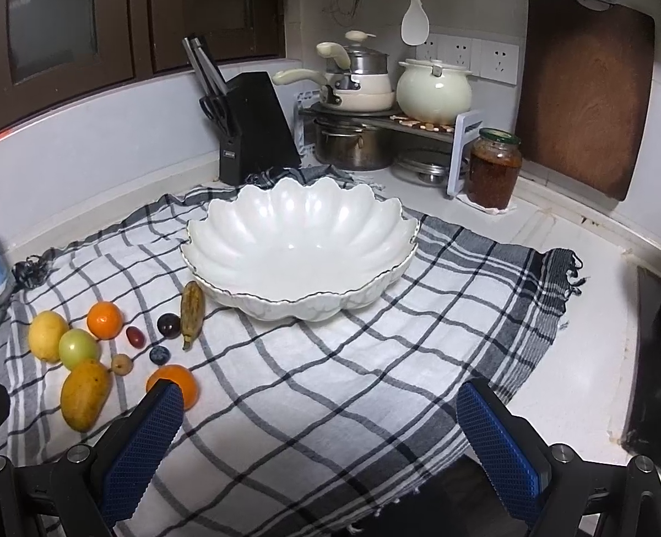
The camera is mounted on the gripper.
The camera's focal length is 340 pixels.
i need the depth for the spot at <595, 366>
29.6 centimeters.
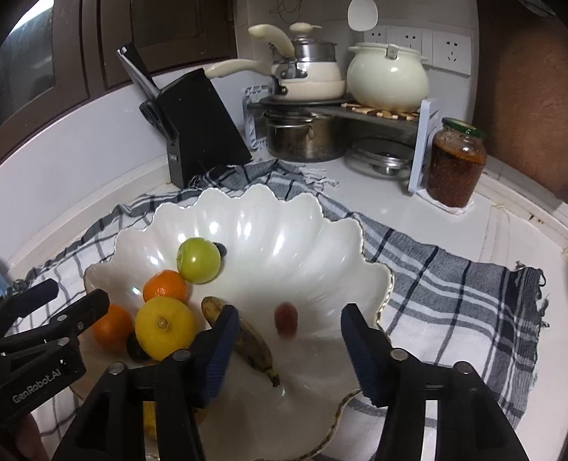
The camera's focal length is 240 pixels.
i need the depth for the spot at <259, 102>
48.3 centimeters.
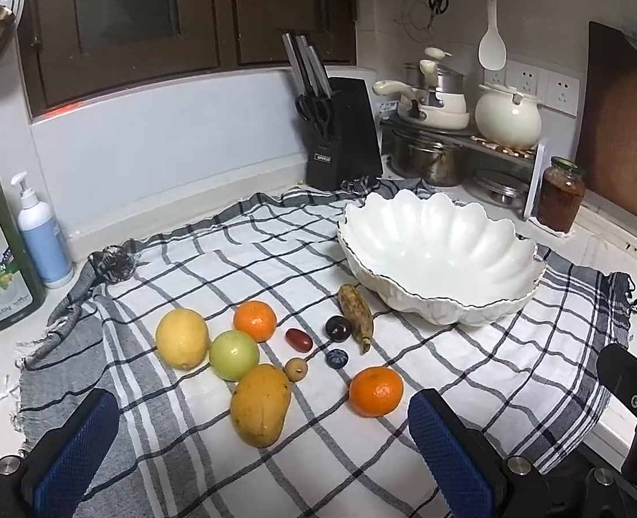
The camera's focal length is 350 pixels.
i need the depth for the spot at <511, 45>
64.5 centimeters.
